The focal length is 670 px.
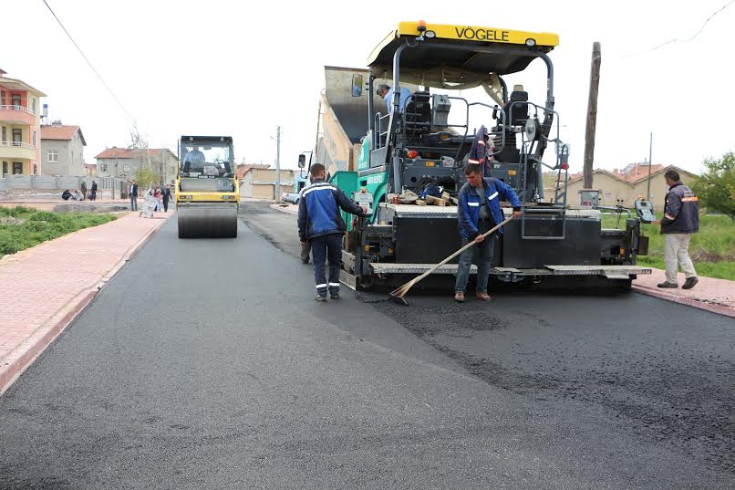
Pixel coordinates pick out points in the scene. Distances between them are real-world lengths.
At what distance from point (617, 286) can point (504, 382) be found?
5.05 m

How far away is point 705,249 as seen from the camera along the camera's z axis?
17.2 m

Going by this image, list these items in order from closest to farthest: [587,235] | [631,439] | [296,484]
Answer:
[296,484] → [631,439] → [587,235]

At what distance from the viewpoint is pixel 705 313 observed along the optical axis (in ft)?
25.4

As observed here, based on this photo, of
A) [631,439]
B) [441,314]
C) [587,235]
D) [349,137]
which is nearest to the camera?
[631,439]

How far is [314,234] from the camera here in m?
8.27

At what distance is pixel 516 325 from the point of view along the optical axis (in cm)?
689

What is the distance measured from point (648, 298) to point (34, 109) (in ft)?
209

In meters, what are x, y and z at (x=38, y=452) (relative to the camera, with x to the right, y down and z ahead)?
(-1.75, 1.10, 3.56)

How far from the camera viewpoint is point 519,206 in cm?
827

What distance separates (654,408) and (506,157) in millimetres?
5548

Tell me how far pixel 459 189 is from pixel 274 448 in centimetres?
623

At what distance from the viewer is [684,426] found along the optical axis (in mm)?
4043

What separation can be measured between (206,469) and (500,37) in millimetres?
7260

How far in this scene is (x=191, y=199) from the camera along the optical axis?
58.4 ft

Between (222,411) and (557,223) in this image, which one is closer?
(222,411)

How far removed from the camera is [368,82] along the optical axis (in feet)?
33.9

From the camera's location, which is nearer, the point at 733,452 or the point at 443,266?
the point at 733,452

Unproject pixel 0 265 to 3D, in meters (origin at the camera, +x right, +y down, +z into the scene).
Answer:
(-5.88, 0.34, 10.73)

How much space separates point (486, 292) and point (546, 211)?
129 centimetres

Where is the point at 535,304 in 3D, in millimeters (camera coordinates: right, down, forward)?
(2037, 718, 8117)

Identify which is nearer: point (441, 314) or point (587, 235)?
point (441, 314)

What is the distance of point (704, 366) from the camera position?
5414 mm
